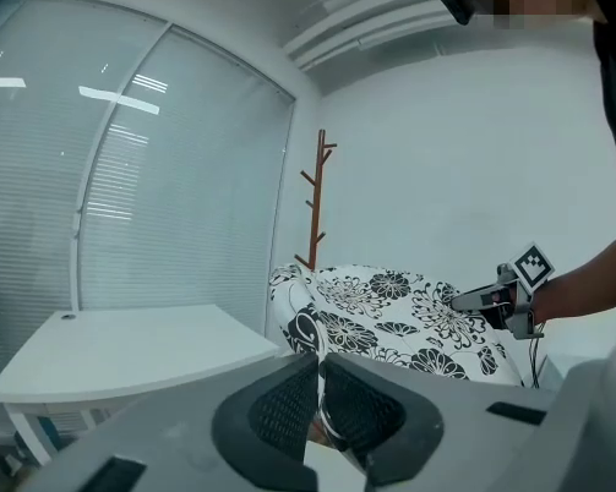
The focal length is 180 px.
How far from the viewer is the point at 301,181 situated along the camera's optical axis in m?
1.21

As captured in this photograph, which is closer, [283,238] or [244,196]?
[244,196]

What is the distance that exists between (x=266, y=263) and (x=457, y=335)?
1173mm

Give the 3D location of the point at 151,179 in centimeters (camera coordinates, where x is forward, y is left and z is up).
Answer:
(67.8, 70.2, 31.3)

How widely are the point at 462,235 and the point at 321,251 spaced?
3.192 ft

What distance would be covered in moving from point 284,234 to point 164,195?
0.75m

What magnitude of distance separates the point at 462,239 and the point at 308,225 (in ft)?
3.26

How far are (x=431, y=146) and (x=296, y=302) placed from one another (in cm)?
126.1

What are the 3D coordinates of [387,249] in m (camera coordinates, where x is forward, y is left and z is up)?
(1.078, -0.489, -0.014)

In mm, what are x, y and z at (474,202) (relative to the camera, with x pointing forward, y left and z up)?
(740, -844, 242)

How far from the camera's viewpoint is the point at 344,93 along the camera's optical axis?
1.16m

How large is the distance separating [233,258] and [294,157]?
738mm

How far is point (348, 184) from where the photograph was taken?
132.8 centimetres

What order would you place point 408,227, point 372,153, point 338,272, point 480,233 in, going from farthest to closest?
point 372,153 → point 408,227 → point 480,233 → point 338,272

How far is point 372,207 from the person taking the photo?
1176mm

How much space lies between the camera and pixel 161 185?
2.357 feet

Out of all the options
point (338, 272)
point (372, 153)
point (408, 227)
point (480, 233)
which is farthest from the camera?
point (372, 153)

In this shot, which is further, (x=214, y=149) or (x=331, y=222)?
(x=331, y=222)

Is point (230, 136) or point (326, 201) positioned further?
point (326, 201)

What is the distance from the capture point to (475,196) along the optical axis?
73.6 centimetres

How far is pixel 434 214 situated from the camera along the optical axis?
0.90m

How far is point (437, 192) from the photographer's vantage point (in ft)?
2.91

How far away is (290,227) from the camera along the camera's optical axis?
4.198 feet
